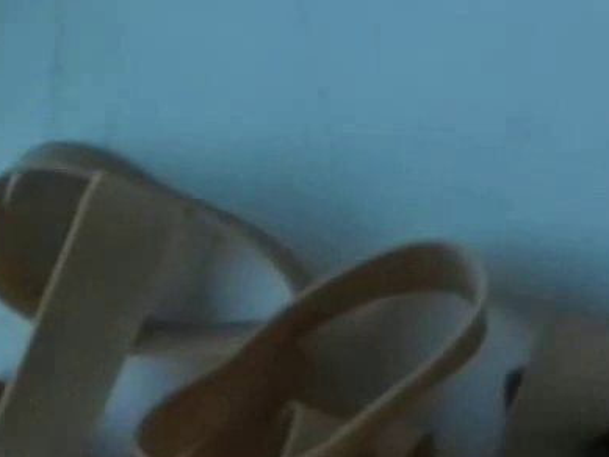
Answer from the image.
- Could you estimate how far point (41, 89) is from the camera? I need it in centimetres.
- 17.7 cm
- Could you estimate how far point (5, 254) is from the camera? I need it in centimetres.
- 18.0 cm
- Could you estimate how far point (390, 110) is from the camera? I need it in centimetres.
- 17.2 cm
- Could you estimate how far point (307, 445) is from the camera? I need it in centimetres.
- 17.1 cm
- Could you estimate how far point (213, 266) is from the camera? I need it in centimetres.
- 18.1 cm
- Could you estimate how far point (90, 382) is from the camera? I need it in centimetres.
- 16.8 cm
